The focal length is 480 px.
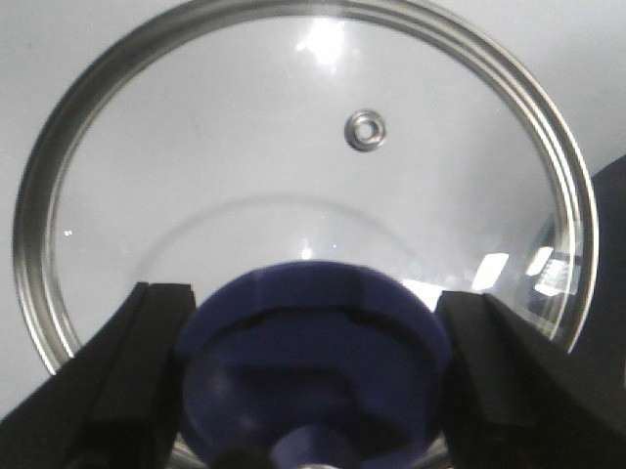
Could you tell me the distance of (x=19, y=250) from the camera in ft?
0.56

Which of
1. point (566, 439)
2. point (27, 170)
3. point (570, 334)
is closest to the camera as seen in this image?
point (566, 439)

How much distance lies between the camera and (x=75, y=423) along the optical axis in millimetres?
70

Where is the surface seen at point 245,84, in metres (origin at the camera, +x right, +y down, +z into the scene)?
(-0.033, -0.062, 0.231)

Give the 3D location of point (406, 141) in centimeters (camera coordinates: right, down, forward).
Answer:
(4.6, -3.6, 24.1)

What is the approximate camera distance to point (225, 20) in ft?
0.61

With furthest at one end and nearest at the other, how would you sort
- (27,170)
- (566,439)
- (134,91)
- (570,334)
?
(134,91)
(570,334)
(27,170)
(566,439)

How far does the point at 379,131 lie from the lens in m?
0.24

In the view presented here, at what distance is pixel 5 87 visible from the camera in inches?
8.87

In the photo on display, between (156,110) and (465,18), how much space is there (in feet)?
0.51

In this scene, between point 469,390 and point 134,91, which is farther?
point 134,91

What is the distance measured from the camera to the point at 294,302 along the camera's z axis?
0.282ft

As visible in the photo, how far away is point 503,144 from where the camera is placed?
0.804ft

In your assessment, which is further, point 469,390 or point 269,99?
point 269,99

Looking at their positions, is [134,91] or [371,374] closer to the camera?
[371,374]

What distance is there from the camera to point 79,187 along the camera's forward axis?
0.23 m

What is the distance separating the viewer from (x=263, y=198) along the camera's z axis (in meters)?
0.24

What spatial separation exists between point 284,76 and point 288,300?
0.17 metres

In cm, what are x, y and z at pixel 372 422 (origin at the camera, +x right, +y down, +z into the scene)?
(1.1, 3.9, 9.1)

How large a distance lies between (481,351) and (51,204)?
0.15 m

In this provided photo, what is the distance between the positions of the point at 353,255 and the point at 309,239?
0.02 meters

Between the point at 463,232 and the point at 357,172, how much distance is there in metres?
0.06

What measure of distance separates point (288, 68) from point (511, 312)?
16.8 centimetres
